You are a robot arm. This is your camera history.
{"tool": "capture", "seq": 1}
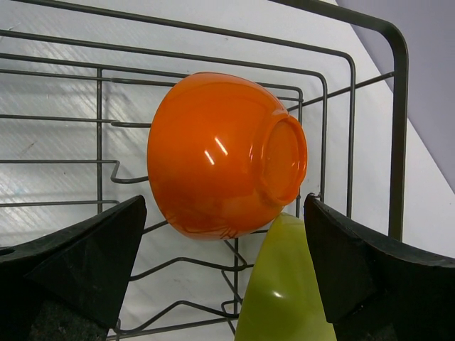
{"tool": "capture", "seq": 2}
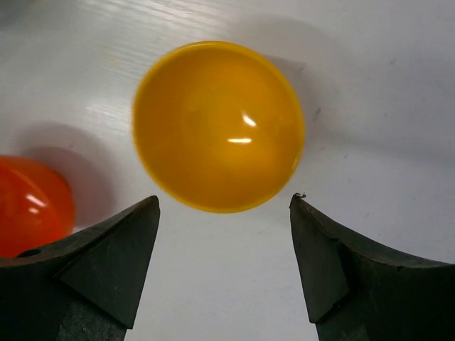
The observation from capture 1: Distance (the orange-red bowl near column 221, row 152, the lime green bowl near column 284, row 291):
0.08 meters
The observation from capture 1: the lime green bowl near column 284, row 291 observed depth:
0.15 meters
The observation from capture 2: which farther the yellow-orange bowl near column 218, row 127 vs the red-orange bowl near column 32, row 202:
The red-orange bowl
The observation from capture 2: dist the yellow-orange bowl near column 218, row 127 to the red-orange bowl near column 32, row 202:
0.21 meters
